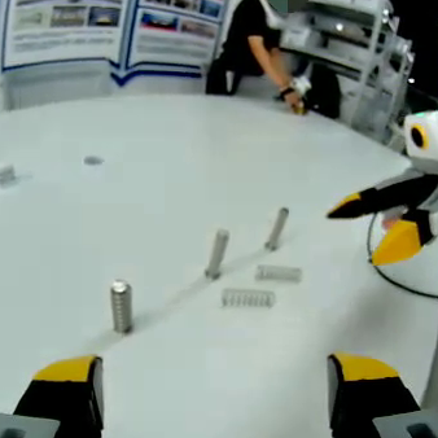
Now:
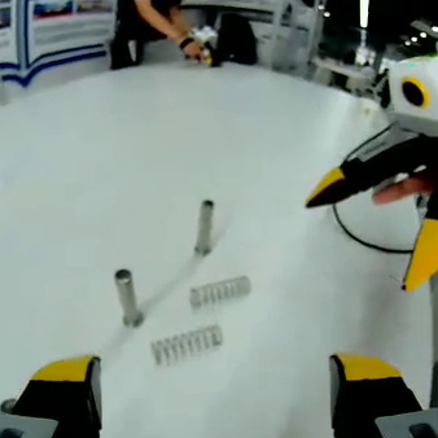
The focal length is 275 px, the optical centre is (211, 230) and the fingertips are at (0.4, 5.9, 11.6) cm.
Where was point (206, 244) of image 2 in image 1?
[275, 243]
